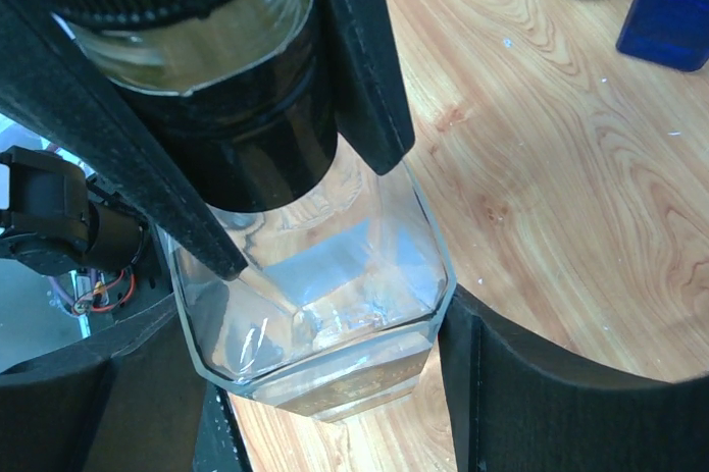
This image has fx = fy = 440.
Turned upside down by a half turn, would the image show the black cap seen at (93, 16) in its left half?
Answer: No.
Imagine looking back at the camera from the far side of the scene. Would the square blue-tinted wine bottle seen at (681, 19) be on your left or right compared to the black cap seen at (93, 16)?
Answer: Left.
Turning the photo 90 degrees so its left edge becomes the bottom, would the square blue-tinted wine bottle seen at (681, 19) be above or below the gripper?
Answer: Above.
